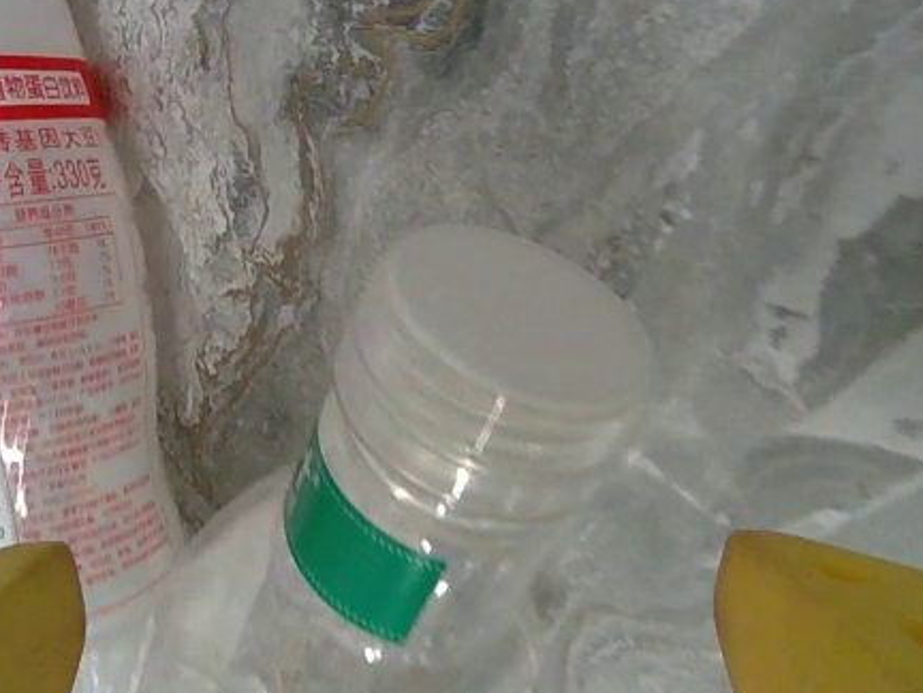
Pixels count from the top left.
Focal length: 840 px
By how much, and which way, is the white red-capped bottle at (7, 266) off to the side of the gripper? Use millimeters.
75 mm to the left

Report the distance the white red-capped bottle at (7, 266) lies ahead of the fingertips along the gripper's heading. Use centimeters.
7.6 cm

